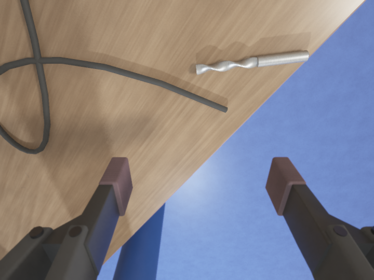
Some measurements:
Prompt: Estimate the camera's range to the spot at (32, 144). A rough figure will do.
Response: The spot at (32, 144) sits about 0.24 m away.

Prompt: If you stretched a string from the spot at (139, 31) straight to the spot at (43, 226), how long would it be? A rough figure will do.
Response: About 0.31 m, straight-line.

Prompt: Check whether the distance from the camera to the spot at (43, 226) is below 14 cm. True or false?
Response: False

